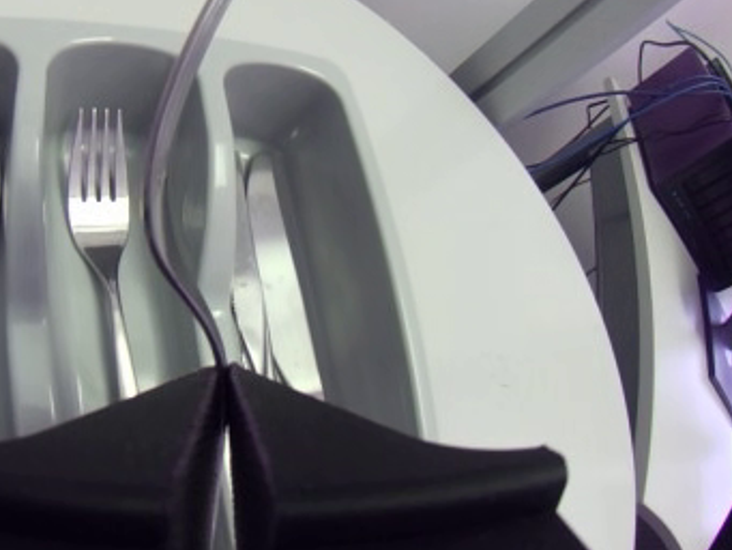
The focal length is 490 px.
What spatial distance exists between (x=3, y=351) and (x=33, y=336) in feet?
0.068

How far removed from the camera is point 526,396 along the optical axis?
1.010ft

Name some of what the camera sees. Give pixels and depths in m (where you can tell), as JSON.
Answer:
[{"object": "fork", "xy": [101, 190], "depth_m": 0.165}, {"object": "knife", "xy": [245, 261]}]

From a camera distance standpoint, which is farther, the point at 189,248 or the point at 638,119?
the point at 638,119

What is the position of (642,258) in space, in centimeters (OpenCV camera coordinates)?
(38.3, -1.5, 58.9)

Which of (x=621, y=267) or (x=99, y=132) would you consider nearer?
(x=99, y=132)

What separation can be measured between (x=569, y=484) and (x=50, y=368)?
339 millimetres

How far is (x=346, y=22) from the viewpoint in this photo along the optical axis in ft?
1.093

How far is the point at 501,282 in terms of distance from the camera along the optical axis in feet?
1.073

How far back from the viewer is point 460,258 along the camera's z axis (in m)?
0.308

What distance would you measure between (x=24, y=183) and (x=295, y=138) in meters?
0.131

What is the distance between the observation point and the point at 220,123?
15.8cm

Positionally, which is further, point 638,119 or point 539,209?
point 638,119

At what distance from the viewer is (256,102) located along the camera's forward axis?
0.653 feet

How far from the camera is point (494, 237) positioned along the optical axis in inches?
13.42

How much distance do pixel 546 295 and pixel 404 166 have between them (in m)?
0.154

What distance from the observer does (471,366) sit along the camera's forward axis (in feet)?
0.928

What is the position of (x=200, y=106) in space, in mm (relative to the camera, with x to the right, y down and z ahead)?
(-56, -60, 158)
